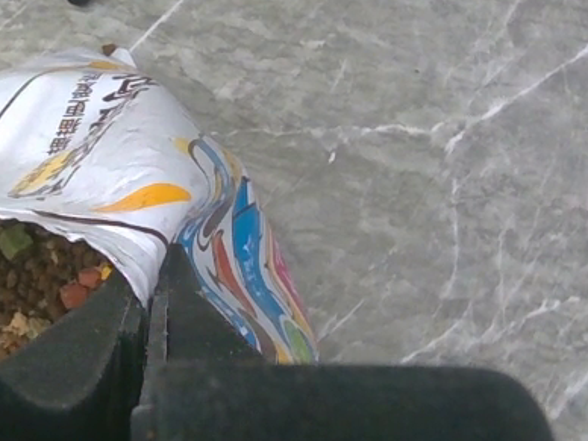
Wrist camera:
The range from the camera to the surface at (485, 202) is 49.6 centimeters.
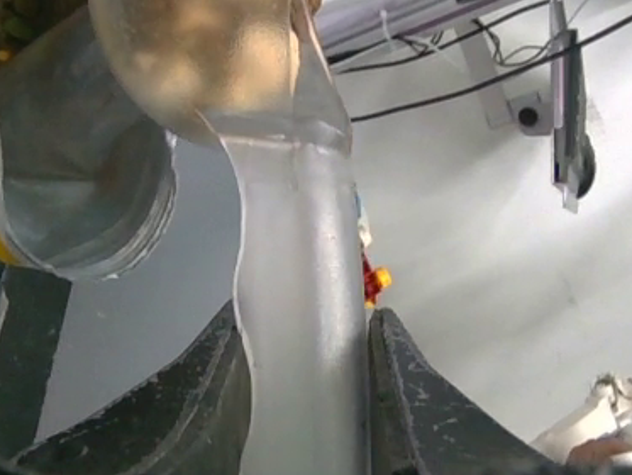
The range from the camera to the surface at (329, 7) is 51.8 centimeters.
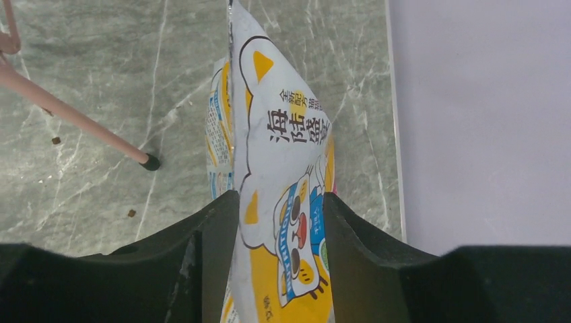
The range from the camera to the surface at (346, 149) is 49.2 centimeters.
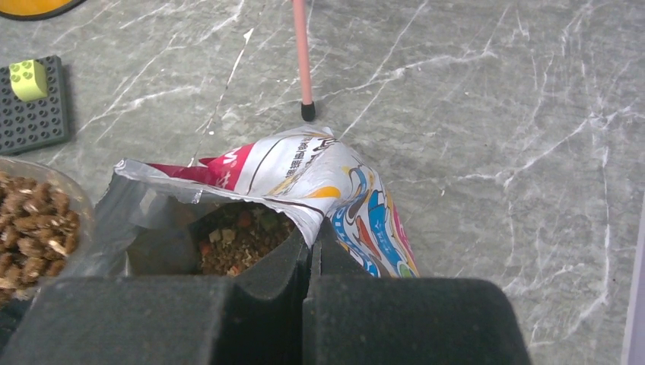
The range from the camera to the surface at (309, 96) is 43.6 centimeters.
